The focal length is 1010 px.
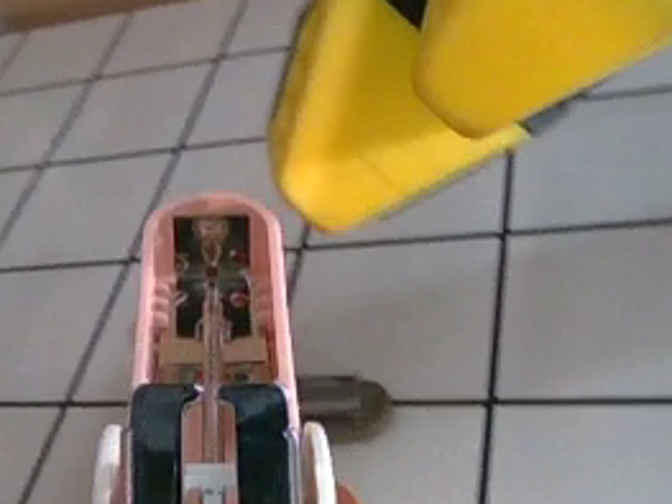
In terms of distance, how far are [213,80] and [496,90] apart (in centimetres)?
53.0

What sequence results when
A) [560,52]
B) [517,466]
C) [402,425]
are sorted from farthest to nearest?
[402,425] → [517,466] → [560,52]

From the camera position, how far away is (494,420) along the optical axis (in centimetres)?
41.3

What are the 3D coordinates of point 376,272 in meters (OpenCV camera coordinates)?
(0.018, 0.010, 0.493)

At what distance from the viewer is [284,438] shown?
0.294ft

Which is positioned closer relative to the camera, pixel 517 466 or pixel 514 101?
pixel 514 101

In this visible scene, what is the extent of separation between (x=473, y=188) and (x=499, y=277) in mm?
66

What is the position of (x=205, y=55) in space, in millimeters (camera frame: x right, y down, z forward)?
(-91, -138, 700)

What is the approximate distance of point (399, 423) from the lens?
423 mm

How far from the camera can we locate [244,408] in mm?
90

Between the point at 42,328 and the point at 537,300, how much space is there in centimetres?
25.3

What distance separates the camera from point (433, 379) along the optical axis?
43.6 centimetres

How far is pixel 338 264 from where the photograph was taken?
0.505 meters

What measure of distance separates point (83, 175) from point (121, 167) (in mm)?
28

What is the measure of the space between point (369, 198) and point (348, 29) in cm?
3.9

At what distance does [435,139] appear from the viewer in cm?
22.3

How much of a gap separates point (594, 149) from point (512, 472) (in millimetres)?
192

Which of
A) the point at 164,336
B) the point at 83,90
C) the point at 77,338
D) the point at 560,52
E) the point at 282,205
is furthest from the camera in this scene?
the point at 83,90

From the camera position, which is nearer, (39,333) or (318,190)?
(318,190)

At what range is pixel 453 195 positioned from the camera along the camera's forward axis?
0.520 metres

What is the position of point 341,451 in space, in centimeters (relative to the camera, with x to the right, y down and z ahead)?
(0.1, 8.1, 42.0)

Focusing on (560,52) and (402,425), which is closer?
(560,52)

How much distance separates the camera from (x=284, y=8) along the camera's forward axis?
2.356 feet
